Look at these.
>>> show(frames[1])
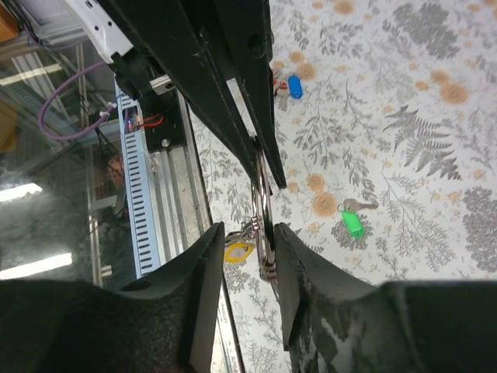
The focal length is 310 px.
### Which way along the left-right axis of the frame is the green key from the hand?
Right.

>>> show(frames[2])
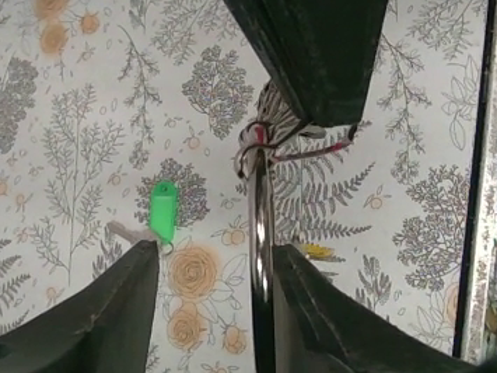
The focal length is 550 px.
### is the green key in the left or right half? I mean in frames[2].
Left.

